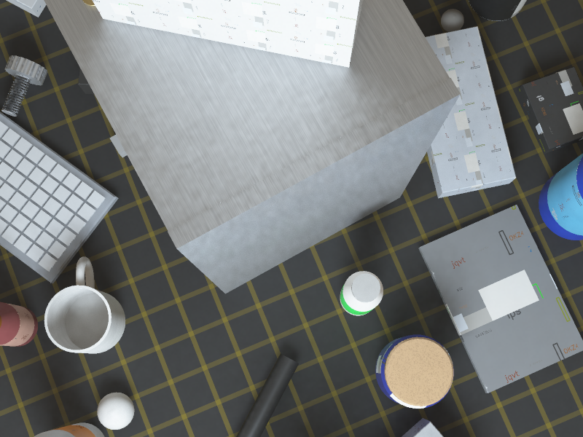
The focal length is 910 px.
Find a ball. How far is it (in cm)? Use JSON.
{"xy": [452, 20], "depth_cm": 112.2}
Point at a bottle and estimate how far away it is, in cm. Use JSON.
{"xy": [361, 293], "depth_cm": 95.6}
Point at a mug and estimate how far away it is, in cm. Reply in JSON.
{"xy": [84, 315], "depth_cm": 109.3}
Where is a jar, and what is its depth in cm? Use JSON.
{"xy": [415, 371], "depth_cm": 98.2}
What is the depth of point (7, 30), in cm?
115.6
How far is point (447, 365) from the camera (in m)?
0.983
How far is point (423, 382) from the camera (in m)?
0.980
